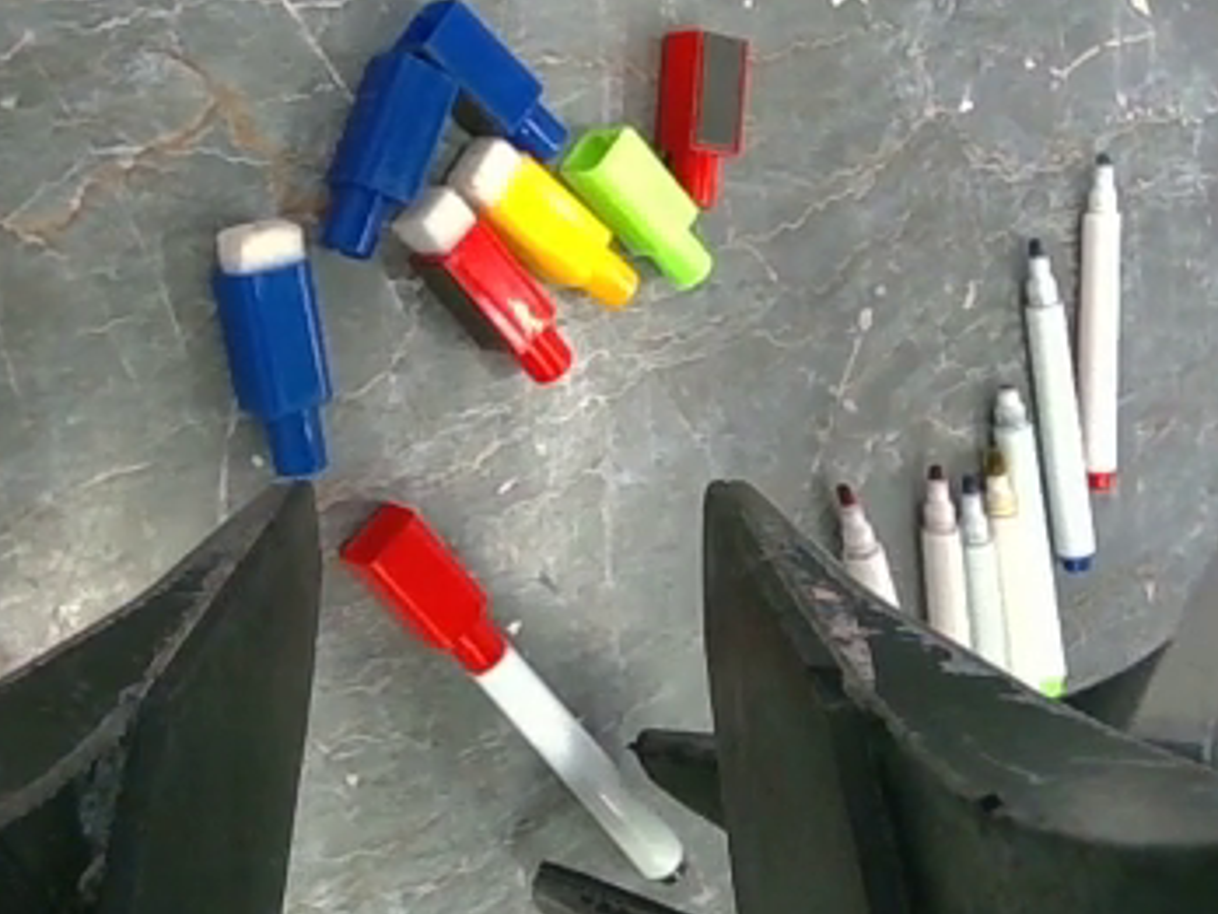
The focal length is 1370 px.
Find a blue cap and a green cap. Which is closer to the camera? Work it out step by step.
Blue cap: at (404, 103), depth ≈ 22.3 cm
Green cap: at (614, 166), depth ≈ 24.8 cm
Compare the depths: 22.3 < 24.8
Closer: blue cap
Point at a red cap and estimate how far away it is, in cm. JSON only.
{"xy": [393, 551], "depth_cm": 22.9}
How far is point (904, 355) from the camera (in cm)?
31.5
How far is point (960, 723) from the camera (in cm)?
8.4
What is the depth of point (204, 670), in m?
0.10
